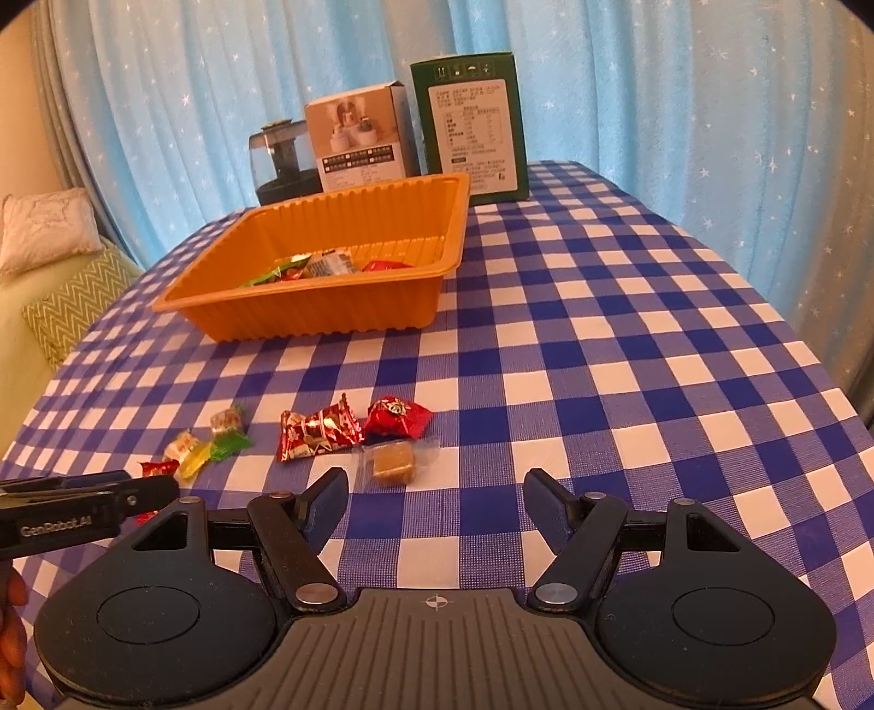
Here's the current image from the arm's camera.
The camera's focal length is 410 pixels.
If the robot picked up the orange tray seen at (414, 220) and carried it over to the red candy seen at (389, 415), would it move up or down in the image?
down
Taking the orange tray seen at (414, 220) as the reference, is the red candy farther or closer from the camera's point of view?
closer
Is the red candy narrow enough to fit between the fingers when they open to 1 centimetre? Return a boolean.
False
